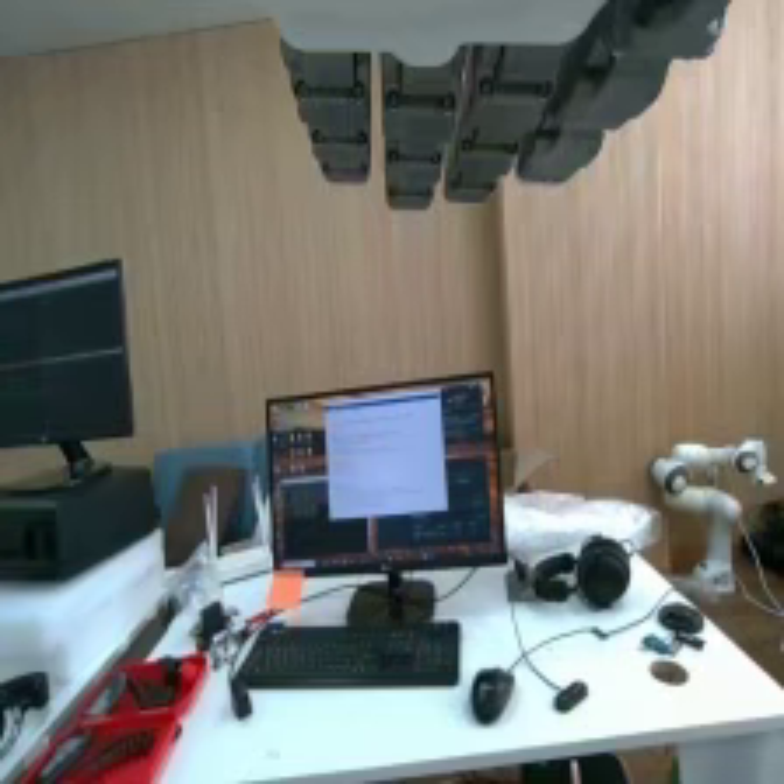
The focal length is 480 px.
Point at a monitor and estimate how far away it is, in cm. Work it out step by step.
Pixel: (386, 474)
Edges: (273, 504), (500, 486)
Span in the image = sqrt((500 - 273)^2 + (504 - 486)^2) = 228 px
True span ≈ 52.8 cm
Depth = focal length * true span / span in the image = 480 * 52.8 / 228 = 111.2 cm
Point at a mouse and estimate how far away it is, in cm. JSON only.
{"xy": [491, 694], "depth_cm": 78.7}
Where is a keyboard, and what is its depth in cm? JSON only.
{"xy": [351, 656], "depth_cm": 94.8}
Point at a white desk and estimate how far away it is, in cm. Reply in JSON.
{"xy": [358, 715], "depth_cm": 82.3}
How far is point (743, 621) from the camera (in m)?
2.310
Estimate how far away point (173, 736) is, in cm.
81.2
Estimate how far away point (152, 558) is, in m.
1.297
